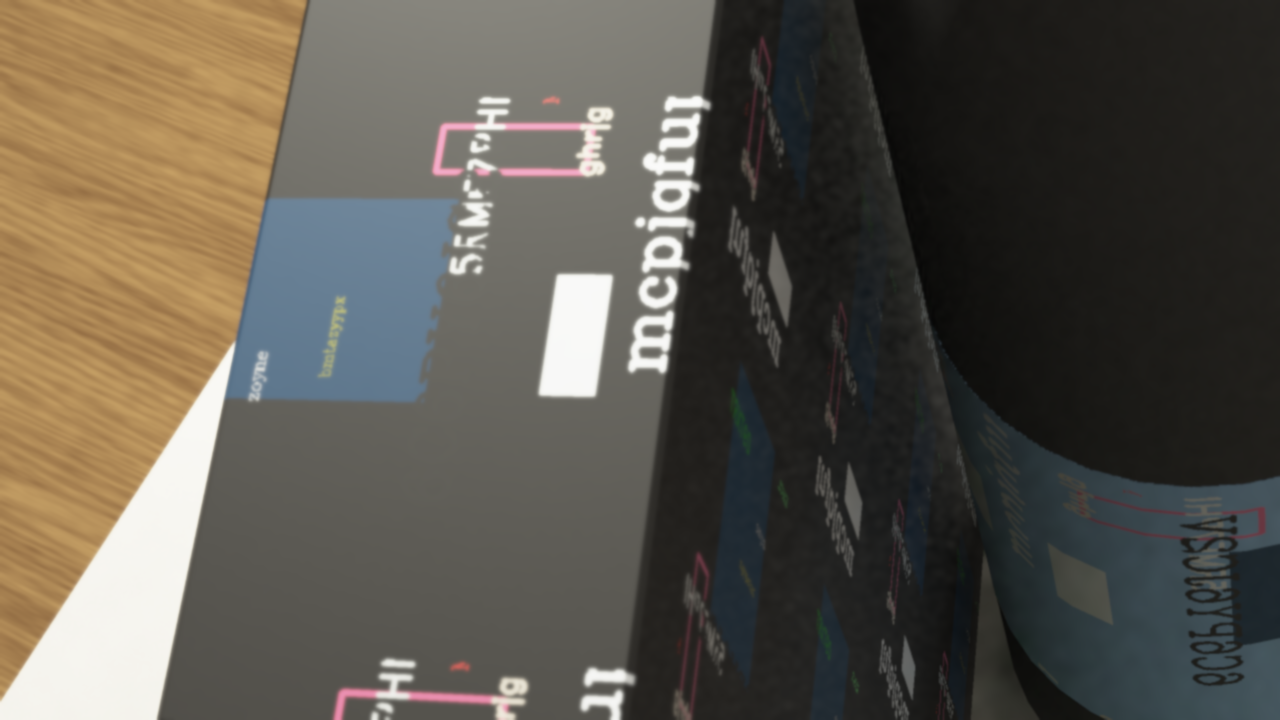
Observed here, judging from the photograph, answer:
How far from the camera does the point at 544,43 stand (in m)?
0.330

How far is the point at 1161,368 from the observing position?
0.390 meters

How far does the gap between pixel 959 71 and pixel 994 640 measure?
0.245 m

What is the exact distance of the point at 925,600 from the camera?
0.506m

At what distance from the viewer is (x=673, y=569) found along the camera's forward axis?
12.16 inches

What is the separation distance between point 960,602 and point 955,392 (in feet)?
0.370

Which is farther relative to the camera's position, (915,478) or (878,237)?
(915,478)

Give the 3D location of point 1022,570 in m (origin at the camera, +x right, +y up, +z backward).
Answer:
(0.066, -0.037, -0.492)

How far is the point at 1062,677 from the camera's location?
525mm

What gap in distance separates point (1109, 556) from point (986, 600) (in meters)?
0.134

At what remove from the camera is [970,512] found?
0.568 meters

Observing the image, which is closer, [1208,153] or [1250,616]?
[1208,153]

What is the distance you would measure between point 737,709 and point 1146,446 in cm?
9.7

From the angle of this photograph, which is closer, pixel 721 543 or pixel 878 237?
pixel 721 543

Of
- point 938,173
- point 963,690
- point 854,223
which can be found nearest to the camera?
point 938,173

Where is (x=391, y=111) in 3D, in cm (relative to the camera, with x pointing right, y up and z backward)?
(-2.9, 2.9, -33.0)

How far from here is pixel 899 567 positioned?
474 millimetres

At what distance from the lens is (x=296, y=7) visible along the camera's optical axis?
164.1 centimetres

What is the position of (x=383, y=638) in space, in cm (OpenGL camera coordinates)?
(-2.7, -2.9, -29.9)

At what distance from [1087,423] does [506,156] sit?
0.407 ft

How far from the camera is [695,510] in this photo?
31.9cm

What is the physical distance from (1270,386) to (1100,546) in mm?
65

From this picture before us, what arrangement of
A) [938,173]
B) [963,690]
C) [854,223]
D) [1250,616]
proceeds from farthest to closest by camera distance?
[963,690] > [1250,616] > [854,223] > [938,173]
